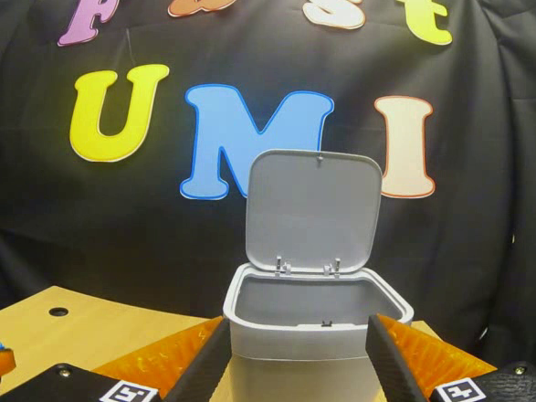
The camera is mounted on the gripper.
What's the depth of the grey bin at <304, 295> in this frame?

Along the camera's viewing axis, the grey bin at <304, 295> is 17.5 in out.

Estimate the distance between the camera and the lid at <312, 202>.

The distance between the lens and the lid at <312, 202> is 16.6 in.

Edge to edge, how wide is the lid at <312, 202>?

The lid at <312, 202> measures 7.9 in across.

